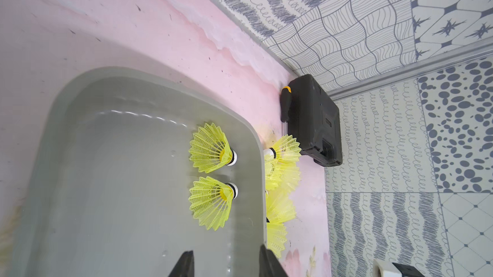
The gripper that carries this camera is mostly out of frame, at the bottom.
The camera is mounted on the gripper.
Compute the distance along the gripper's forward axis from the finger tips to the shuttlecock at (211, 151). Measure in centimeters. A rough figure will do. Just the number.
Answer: 19
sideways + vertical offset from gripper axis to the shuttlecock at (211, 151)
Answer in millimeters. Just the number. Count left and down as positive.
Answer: (23, 36)
